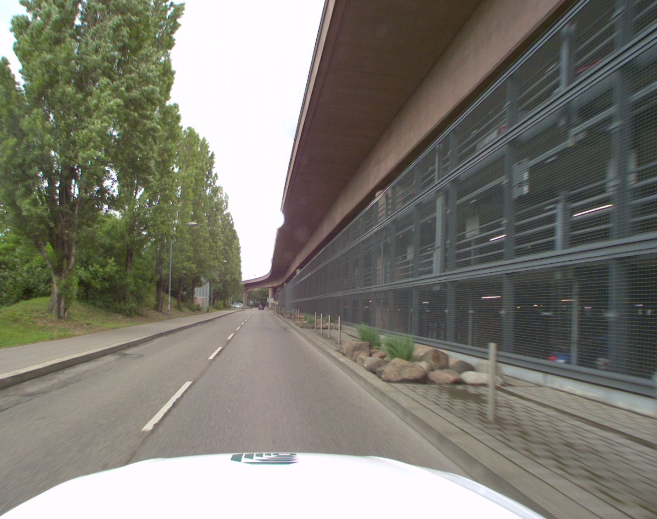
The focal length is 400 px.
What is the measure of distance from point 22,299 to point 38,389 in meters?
20.3

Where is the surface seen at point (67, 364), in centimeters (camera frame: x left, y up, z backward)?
(620, -244, -844)

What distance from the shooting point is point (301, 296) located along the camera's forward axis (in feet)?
175

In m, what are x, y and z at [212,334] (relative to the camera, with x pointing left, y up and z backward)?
(5.70, -3.58, -18.76)

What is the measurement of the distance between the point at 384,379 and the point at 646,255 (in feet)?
12.7

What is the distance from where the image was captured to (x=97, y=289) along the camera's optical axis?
1041 inches

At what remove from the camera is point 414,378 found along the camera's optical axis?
709 centimetres

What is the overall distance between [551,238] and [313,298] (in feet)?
108

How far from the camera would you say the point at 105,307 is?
25.7 meters

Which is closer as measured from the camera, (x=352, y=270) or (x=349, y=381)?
(x=349, y=381)

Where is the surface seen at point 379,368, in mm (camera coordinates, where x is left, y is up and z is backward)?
(-920, -2050, -7767)

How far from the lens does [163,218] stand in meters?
27.9

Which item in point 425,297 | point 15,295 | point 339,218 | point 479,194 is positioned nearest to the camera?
point 479,194

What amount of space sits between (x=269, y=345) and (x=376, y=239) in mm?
7233

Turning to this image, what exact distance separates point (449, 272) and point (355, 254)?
37.5 feet

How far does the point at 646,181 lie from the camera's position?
20.9 feet

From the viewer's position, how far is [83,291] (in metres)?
23.6

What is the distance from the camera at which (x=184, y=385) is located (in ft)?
23.2

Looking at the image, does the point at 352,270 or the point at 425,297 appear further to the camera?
the point at 352,270

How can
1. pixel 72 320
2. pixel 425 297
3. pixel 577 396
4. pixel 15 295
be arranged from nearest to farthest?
pixel 577 396 → pixel 425 297 → pixel 72 320 → pixel 15 295

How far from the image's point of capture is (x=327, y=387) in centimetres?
725

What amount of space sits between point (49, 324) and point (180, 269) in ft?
70.5

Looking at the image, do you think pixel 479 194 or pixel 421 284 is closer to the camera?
pixel 479 194
